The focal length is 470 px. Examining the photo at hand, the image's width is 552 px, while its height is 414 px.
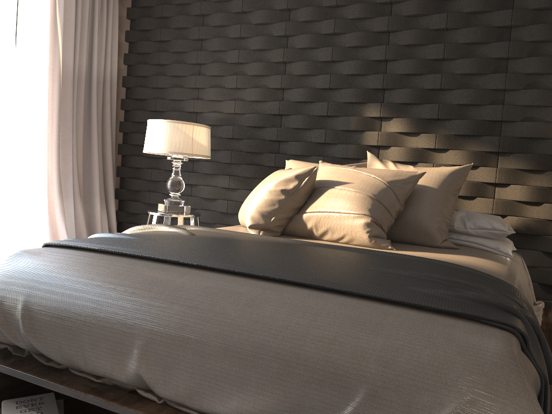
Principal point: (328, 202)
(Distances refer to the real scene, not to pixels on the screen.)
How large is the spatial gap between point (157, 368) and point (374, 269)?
0.74 meters

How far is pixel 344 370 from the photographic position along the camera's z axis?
1123 millimetres

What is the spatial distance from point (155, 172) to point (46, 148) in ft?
2.74

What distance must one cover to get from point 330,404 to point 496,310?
1.84 feet

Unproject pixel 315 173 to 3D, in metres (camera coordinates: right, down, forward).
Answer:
(-0.07, -0.15, 2.39)

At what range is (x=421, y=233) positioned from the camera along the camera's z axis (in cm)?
247

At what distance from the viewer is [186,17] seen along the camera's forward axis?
3.93 metres

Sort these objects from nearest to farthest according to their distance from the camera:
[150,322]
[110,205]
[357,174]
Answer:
[150,322]
[357,174]
[110,205]

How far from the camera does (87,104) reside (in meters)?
3.99

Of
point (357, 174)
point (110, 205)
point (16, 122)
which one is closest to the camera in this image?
point (357, 174)

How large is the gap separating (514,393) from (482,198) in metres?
2.16

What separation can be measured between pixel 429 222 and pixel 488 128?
38.3 inches

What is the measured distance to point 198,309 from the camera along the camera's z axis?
1.33 m

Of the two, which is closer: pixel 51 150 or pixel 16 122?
pixel 16 122

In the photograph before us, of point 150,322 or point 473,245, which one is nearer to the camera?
point 150,322

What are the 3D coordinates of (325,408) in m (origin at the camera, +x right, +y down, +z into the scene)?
(-0.01, 0.49, 1.11)

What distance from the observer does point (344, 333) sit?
1193 mm

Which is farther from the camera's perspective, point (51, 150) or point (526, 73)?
point (51, 150)

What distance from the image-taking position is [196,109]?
3898 millimetres

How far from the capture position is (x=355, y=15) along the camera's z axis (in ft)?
11.1

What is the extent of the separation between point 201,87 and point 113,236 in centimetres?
221

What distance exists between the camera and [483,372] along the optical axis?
1073mm

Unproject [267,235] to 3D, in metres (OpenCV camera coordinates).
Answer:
(-0.30, 0.16, 2.34)
